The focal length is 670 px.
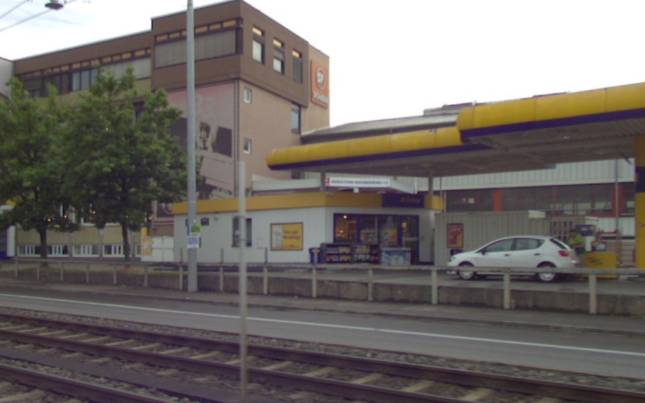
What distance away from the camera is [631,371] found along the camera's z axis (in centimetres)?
1012

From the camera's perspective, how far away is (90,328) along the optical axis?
13.1 meters

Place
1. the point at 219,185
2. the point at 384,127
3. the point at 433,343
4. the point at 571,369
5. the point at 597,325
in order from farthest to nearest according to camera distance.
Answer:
the point at 384,127, the point at 219,185, the point at 597,325, the point at 433,343, the point at 571,369

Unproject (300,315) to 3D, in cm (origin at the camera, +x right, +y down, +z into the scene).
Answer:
(-64, 306, 1849)

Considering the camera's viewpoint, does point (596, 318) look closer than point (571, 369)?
No

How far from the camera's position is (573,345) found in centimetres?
1319

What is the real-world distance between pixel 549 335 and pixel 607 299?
261cm

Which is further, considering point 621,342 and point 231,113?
point 231,113

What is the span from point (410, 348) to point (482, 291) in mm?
9239

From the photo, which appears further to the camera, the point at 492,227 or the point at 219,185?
the point at 219,185

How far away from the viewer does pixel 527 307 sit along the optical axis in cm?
1773

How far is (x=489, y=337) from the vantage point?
47.0 ft

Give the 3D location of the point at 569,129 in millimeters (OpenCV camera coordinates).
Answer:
(6778, -1919, 19830)

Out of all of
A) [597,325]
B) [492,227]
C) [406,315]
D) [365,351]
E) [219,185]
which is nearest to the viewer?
[365,351]

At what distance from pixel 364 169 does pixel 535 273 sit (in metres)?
8.43

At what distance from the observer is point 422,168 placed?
28.3m

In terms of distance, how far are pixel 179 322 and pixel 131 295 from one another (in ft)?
33.0

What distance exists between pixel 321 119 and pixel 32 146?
90.4 ft

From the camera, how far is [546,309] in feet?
57.2

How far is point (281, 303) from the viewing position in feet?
71.3

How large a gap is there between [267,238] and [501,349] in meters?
19.2

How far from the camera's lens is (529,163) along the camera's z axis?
1103 inches

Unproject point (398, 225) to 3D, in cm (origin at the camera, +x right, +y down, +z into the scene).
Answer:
(330, 107, 3039)
